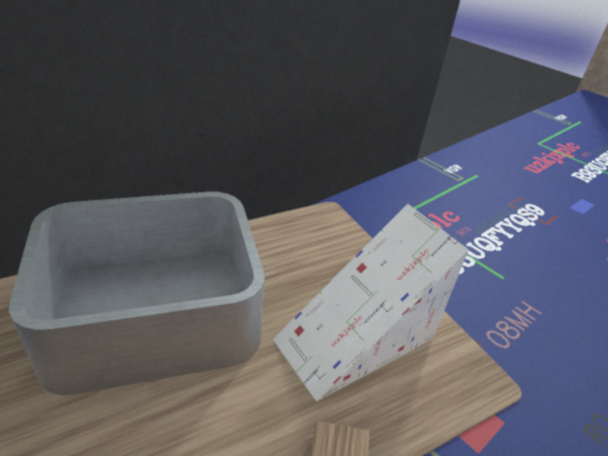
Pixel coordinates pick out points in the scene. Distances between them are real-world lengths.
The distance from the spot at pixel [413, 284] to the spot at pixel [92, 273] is 26.7 centimeters.
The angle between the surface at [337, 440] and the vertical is 90 deg.
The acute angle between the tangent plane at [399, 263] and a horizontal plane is 40 deg.
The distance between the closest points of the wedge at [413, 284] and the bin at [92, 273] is 0.9 centimeters.
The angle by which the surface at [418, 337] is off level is 90 deg.
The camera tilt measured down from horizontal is 37 deg.
